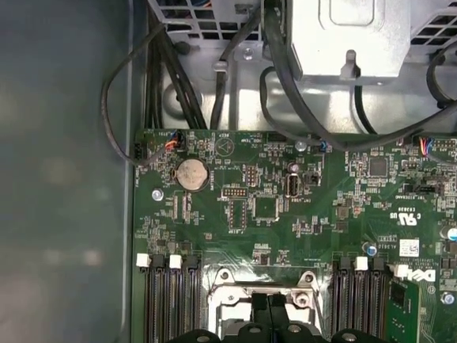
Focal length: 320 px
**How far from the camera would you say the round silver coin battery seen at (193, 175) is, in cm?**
about 20.3cm

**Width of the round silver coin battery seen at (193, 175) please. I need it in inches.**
about 0.8in

